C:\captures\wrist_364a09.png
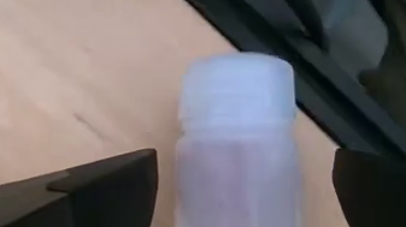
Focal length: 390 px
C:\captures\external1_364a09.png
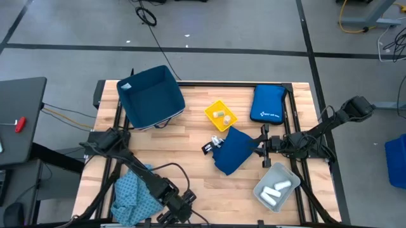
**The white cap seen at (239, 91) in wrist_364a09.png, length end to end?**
2.8 centimetres

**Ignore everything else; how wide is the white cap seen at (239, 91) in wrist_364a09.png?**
1.8 centimetres

